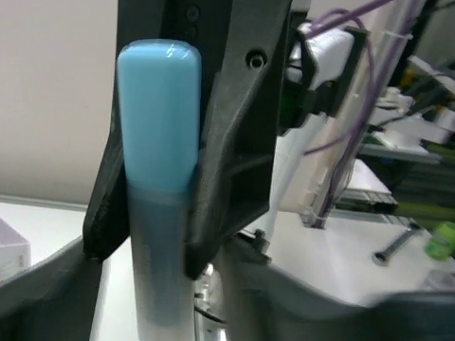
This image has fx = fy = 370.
> Which vertical edge of the frame is not the closest one to the pale blue highlighter near (157, 70), right or left?
right
> To hold on to the pale blue highlighter near (157, 70) for as long as possible while panning, which way should the camera go, left or right?
left
